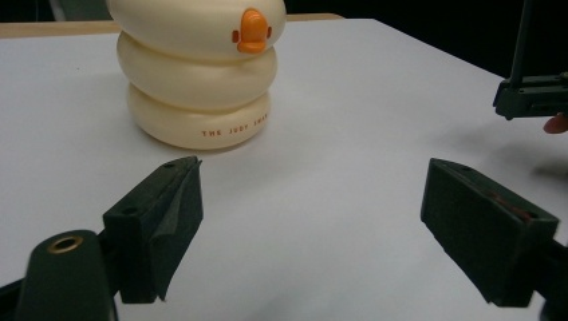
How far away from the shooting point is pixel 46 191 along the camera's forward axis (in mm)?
156

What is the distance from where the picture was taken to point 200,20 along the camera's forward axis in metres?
0.14

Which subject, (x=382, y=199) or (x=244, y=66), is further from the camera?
(x=382, y=199)

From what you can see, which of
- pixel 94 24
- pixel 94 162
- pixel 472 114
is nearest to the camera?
pixel 94 162

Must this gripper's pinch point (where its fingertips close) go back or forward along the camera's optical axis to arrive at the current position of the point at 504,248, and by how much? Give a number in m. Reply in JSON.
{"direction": "back", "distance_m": 0.048}

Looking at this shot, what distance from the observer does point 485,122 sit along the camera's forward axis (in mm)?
324

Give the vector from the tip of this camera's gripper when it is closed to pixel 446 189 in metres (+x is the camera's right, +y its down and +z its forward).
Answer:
(0.039, 0.001, -0.027)

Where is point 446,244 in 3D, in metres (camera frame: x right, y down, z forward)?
(0.049, 0.025, 0.087)

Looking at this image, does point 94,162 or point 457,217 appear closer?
point 457,217

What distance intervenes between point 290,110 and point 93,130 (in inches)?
6.04

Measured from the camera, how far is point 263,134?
229 mm

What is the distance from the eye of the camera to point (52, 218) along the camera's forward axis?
145 mm

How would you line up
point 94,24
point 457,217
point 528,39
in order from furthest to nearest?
point 94,24, point 528,39, point 457,217

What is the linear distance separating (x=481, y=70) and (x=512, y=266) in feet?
1.68

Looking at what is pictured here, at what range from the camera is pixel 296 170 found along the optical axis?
0.21m

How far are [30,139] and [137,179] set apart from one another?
7.6 centimetres

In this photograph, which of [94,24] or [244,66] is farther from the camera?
[94,24]

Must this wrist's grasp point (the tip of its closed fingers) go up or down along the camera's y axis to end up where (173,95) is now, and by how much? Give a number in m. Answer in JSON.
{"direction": "up", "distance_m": 0.045}

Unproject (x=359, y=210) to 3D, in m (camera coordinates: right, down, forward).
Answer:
(0.049, 0.032, 0.189)

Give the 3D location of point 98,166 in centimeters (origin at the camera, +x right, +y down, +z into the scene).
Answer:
(-11.3, 0.3, 17.5)

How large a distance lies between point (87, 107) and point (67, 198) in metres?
0.09

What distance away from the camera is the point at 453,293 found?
0.512ft

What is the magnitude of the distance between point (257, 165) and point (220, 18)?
0.10 m

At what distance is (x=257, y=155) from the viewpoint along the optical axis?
0.21m

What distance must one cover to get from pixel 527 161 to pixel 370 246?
0.22 meters

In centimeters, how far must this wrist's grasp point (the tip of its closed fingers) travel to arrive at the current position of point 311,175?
9.2

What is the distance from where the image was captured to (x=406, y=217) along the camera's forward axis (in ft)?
0.63
